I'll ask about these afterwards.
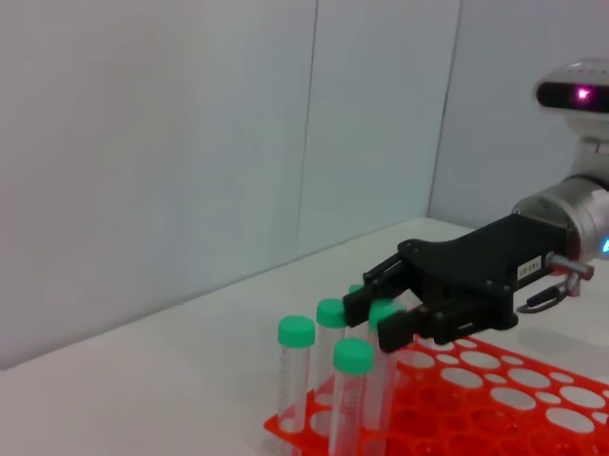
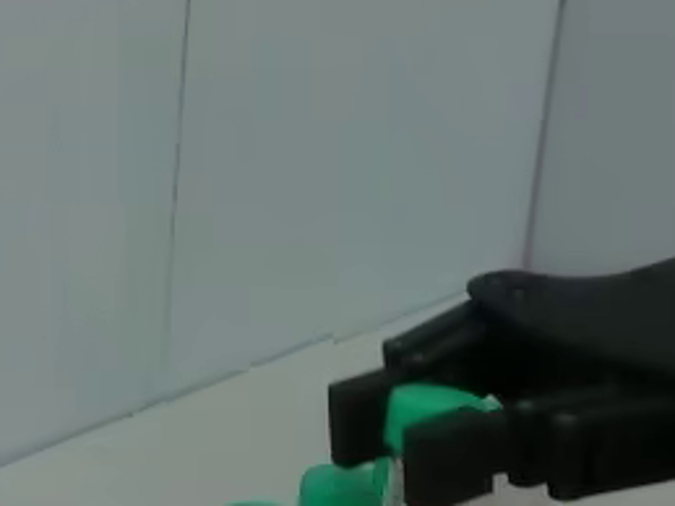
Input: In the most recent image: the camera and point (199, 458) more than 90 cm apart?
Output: no
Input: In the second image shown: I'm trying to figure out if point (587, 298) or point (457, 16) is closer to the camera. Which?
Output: Going with point (587, 298).
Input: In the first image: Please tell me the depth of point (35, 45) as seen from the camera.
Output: Its depth is about 41.2 cm.
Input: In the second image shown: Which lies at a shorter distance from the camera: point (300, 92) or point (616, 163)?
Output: Point (300, 92) is nearer the lens.
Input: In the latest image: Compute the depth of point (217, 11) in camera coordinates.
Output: Close to 70.4 cm.
